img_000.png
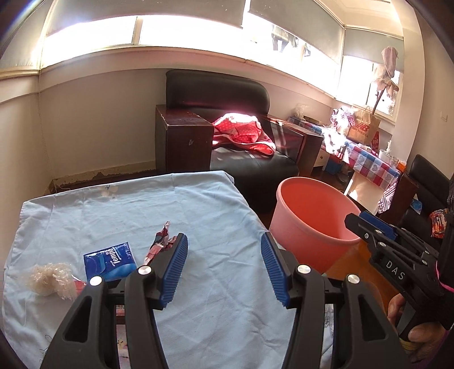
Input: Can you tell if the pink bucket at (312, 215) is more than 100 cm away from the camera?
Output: no
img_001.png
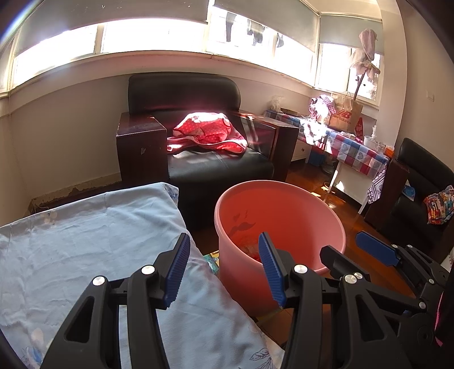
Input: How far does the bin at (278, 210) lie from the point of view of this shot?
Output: 37.6 cm
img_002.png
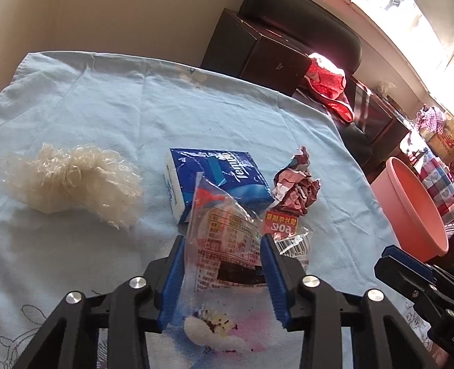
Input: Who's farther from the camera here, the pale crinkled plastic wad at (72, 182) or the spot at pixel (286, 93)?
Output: the spot at pixel (286, 93)
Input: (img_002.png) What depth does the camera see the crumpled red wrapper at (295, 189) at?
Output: 18.7 cm
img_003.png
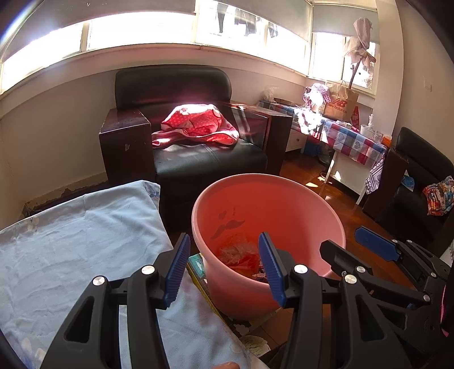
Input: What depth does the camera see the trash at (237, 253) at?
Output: 35.3 cm
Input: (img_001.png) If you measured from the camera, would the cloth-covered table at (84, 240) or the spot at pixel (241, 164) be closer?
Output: the cloth-covered table at (84, 240)
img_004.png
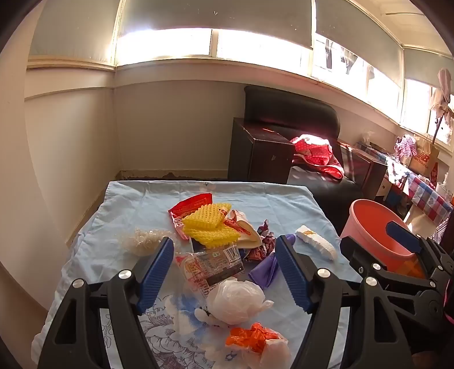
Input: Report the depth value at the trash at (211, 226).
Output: 24.6 cm
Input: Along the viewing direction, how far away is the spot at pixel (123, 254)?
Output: 23.5 cm
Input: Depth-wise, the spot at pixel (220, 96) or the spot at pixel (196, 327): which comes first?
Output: the spot at pixel (196, 327)
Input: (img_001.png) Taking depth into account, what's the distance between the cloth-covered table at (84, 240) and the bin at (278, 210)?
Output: 39.2 cm
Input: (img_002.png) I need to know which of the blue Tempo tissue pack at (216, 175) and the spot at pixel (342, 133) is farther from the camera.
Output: the spot at pixel (342, 133)
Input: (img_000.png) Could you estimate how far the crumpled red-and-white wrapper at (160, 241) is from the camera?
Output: 22.1 cm
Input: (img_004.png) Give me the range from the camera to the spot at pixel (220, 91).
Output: 118.0 cm
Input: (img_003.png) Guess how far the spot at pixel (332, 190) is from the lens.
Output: 131.3 cm
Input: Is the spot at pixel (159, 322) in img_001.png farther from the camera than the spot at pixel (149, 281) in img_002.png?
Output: yes
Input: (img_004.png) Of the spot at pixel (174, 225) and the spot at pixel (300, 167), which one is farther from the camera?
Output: the spot at pixel (300, 167)
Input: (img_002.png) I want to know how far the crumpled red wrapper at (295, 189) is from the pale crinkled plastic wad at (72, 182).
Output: 16.9 cm
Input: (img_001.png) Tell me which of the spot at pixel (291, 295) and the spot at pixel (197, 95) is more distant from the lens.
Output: the spot at pixel (197, 95)
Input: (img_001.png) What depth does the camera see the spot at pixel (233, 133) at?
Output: 110.3 cm
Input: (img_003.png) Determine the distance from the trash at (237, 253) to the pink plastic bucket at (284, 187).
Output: 16.5 cm
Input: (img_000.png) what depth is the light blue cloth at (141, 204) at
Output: 31.3 cm
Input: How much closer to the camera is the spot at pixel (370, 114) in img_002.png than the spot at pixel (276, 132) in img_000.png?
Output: 18.9 cm
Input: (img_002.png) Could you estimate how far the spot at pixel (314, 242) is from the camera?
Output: 19.2 cm
